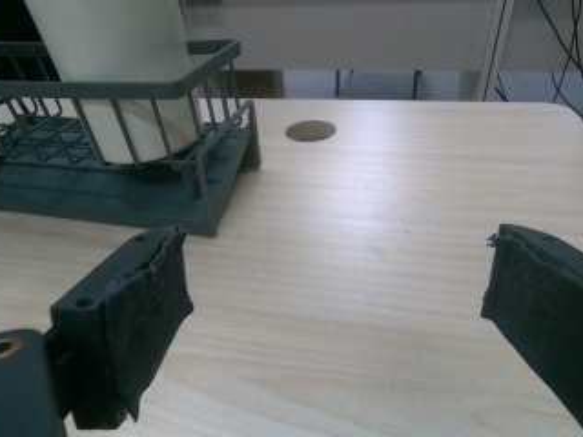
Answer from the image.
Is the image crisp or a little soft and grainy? A little soft and grainy
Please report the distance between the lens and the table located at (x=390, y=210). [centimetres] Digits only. 27.8
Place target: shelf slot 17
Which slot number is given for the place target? Slot 17
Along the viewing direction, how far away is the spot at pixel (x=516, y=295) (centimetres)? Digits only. 8.7
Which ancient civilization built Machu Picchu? The Inca
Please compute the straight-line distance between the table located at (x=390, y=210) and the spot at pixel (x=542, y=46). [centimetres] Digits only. 145.4
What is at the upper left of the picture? It is a dark wire rack with a whitish cylindrical object standing in it.
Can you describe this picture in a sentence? Two dark gripper fingers reach over a pale wood-grain tabletop, with a dark wire rack holding a whitish cylindrical object at the upper left.
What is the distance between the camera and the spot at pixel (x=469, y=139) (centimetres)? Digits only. 35.6
